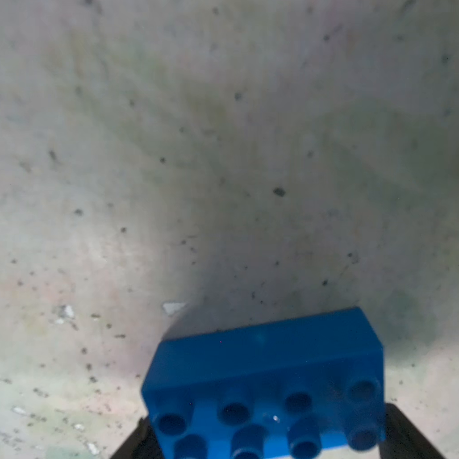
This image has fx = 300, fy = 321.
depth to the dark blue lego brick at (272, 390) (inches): 3
